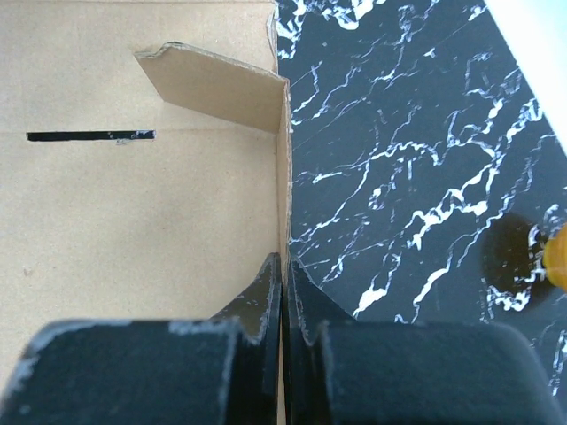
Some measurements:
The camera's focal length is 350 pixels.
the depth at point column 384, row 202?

28.7 centimeters

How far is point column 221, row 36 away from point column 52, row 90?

8.3 centimeters

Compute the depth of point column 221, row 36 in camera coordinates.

16.5 centimeters

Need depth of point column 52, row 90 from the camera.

16.0 centimeters

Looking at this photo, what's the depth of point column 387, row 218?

28.7 centimeters

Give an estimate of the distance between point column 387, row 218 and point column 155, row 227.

19.1 centimeters

